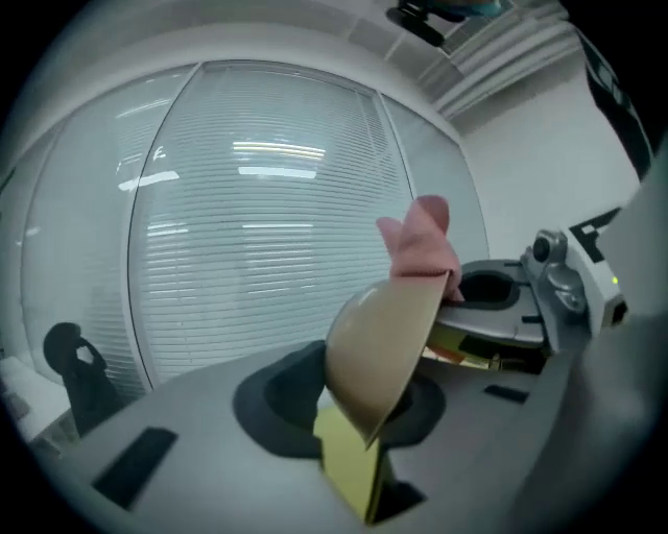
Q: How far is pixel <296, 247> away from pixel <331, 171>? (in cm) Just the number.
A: 32.1
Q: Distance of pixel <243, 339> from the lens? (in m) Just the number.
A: 0.381
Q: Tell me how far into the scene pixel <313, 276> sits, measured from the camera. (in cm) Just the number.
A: 47.5
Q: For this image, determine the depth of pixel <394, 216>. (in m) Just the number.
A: 0.632
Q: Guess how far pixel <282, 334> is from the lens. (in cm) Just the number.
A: 42.5
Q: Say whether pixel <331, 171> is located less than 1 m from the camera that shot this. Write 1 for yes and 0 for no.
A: 1
